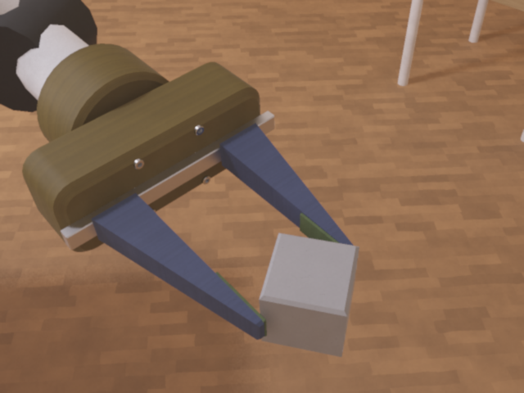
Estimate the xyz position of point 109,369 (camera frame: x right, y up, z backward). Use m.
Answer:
(-0.258, -0.293, -1.036)

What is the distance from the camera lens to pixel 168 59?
1843 mm

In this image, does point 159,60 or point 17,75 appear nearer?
point 17,75

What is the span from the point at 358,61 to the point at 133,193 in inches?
64.94

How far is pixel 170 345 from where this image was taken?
1.073 m

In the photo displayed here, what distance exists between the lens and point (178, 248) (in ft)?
0.840

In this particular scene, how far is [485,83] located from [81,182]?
168.6 cm

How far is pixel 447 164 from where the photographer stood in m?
1.467

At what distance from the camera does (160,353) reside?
3.483ft

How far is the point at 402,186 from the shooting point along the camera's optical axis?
1406 millimetres

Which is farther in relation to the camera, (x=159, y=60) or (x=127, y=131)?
(x=159, y=60)

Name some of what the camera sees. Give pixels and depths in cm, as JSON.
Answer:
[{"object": "cube", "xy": [309, 294], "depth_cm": 22.7}]

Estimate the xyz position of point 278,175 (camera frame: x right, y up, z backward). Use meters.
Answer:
(0.008, 0.010, -0.283)

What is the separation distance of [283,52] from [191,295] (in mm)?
1701

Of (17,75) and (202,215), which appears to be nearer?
(17,75)

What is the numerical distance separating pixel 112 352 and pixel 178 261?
0.876 meters

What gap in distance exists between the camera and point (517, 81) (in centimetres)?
176.3

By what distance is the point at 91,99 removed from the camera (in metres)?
0.291
